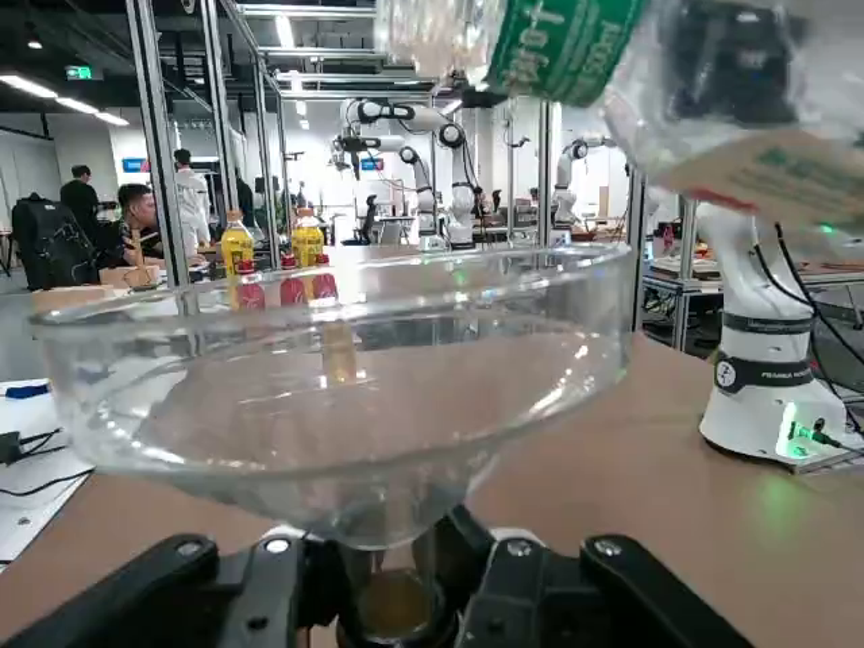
Prompt: What is the separation between the fingertips and the funnel at pixel 348,392?
A. 23.4cm B. 41.8cm C. 7.4cm D. 13.1cm
Response: C. 7.4cm

